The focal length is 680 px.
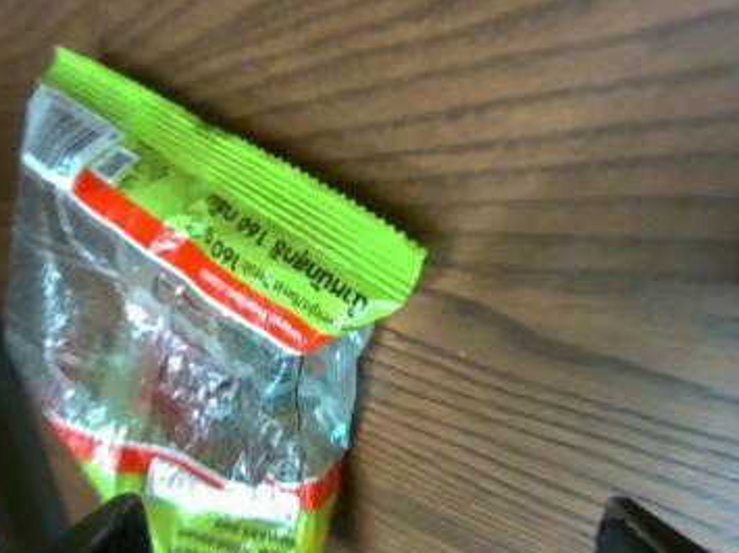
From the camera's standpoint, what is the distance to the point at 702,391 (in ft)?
0.41

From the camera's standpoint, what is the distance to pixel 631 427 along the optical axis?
0.14 m

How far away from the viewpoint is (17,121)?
28.4 centimetres

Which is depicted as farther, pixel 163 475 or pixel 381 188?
pixel 163 475

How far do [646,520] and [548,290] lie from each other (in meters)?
0.06

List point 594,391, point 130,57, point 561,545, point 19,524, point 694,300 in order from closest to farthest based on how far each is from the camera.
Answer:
point 694,300
point 594,391
point 561,545
point 130,57
point 19,524

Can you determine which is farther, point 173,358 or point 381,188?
point 173,358

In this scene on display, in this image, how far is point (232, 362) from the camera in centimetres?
17.6

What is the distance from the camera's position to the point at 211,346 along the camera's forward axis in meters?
0.18

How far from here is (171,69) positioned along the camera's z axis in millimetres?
200

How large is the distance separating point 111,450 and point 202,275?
0.224 ft

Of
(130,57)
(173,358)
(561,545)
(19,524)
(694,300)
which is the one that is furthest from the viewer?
(19,524)

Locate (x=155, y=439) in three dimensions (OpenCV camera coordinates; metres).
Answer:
(-0.062, 0.047, 0.194)

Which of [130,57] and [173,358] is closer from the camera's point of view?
[173,358]

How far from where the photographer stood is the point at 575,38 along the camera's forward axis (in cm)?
11.9

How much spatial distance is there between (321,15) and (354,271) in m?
0.06

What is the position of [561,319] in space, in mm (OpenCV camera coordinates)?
(40, 9, 140)

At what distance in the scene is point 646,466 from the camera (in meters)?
0.14

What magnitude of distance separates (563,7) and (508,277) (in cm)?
5.5

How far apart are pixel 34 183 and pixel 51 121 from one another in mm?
19

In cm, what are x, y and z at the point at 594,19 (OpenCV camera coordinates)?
(3.9, -4.4, 11.6)

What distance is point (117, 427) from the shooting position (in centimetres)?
19.5
